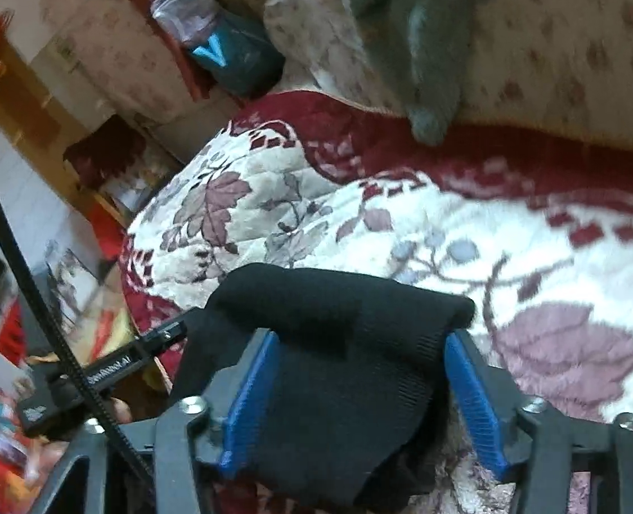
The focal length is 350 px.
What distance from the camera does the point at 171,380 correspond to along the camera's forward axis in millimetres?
440

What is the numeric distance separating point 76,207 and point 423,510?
6.370 feet

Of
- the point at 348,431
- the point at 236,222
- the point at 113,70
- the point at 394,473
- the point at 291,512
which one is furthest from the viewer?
the point at 113,70

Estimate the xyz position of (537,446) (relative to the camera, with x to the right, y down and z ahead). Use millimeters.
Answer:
(47, 42, 56)

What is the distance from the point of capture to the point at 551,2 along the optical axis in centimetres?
21.6

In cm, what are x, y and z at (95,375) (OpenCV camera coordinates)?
(-14.0, 7.3, 17.7)

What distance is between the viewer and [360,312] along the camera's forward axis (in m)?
0.172

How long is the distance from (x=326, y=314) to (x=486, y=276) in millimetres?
119

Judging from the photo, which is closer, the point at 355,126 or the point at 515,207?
the point at 515,207

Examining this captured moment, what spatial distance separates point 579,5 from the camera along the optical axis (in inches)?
7.53

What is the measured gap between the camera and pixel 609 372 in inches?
4.97

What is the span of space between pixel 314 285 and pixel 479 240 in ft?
0.458

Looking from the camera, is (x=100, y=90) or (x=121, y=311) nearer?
(x=121, y=311)

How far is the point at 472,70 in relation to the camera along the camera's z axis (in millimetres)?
335

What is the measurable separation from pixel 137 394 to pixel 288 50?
872mm

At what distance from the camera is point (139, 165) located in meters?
1.294

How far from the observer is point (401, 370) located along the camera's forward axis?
14.6 cm

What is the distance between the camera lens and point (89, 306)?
5.033 feet

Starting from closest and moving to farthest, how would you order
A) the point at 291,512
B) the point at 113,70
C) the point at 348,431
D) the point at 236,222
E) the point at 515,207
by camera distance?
1. the point at 348,431
2. the point at 291,512
3. the point at 515,207
4. the point at 236,222
5. the point at 113,70

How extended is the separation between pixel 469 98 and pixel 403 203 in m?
0.161

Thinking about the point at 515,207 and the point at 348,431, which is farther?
the point at 515,207

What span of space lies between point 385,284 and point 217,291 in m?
0.171

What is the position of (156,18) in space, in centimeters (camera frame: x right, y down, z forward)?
(-43.0, -59.7, 66.5)
